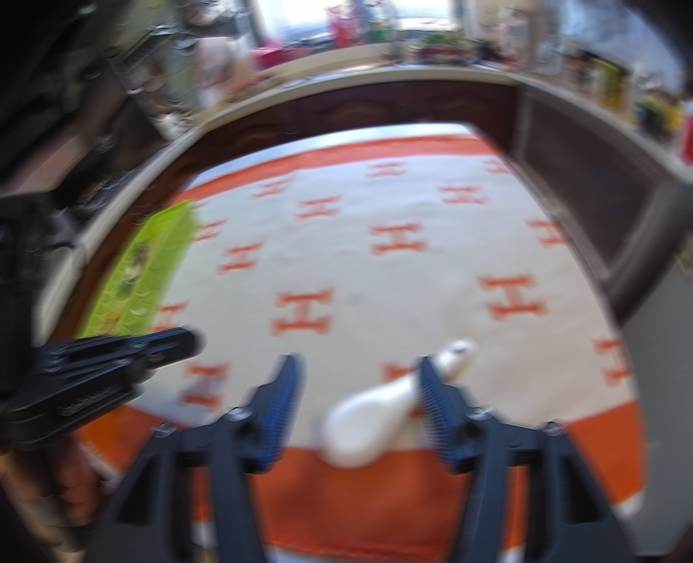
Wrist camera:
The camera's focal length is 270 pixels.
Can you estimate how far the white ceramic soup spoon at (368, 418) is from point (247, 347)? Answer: Roughly 121 mm.
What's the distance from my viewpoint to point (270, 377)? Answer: I'd say 185 mm.
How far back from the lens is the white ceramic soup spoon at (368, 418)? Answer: 139 mm.
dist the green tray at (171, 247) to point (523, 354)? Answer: Roughly 407 mm.
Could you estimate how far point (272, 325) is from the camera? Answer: About 214 mm.
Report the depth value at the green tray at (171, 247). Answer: I'd estimate 290 mm.
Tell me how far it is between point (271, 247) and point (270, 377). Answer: Around 150 mm.
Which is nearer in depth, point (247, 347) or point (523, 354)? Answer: I'd say point (523, 354).
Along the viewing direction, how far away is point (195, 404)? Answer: That's 178 mm.
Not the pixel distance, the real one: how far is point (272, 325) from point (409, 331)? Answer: Roughly 112 mm in a straight line.
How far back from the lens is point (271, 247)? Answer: I'd estimate 277 mm.
